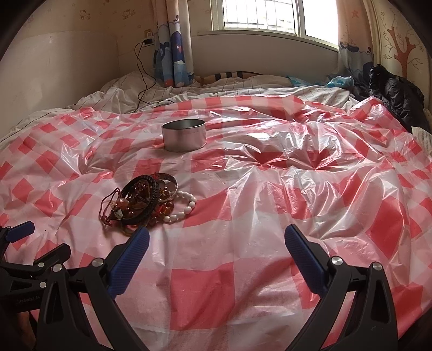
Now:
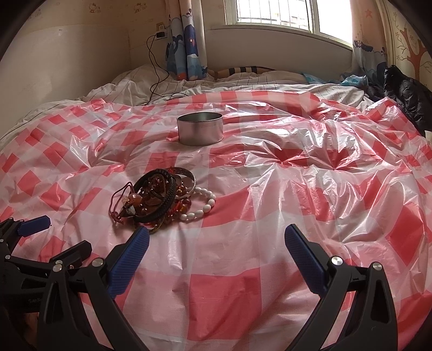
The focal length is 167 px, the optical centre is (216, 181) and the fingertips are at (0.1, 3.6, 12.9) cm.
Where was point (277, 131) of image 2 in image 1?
[258, 135]
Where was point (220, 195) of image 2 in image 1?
[200, 197]
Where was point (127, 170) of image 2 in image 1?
[115, 177]
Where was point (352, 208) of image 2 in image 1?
[330, 205]
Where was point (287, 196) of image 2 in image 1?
[262, 196]
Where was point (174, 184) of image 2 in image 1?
[158, 188]
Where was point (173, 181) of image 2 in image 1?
[157, 186]
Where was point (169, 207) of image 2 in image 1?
[153, 210]
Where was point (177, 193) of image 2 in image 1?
[160, 196]
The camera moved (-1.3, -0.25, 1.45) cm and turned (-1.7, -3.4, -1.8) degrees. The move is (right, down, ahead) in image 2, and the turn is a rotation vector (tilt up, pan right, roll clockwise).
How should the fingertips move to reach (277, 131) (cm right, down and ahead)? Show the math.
In image 1: (258, 135)
Lens distortion: small
With the camera's turn undone = (258, 135) rotated by (1.7, 3.4, 1.8) degrees = (271, 130)
Parallax in x = 271 - 277 = -6 px, too small to triangulate
Depth by eye ≈ 30.4 cm
Right of the camera ≈ 12.0 cm
Down from the camera ≈ -9.9 cm
Offset = (right, down, depth) - fingertips = (12.0, -9.9, 30.4) - (0.1, 3.6, 12.9) = (11.9, -13.5, 17.5) cm
Would the fingertips close on that exact spot? no
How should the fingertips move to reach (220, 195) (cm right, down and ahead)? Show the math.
In image 1: (200, 197)
Lens distortion: small
With the camera's turn undone = (200, 197) rotated by (1.7, 3.4, 1.8) degrees = (210, 192)
Parallax in x = 210 - 220 = -10 px
Pixels from centre = 210 - 216 = -6 px
Depth = (focal length * move right - pixels from centre * move ahead) / parallax = (167 * (-1.3) - (-6) * 1.45) / (-10) = (-217.1 - (-8.7)) / (-10) = -208.4 / (-10) = 20.8 cm
Right of the camera = (x - centre x) * depth / focal length = (220 - 216) * 20.8 / 167 = 0.5 cm
Down from the camera = (y - centre y) * depth / focal length = (195 - 181) * 20.8 / 167 = 1.7 cm
Offset = (right, down, depth) - fingertips = (0.5, 1.7, 20.8) - (0.1, 3.6, 12.9) = (0.4, -1.9, 7.9) cm
Would the fingertips close on that exact spot? no
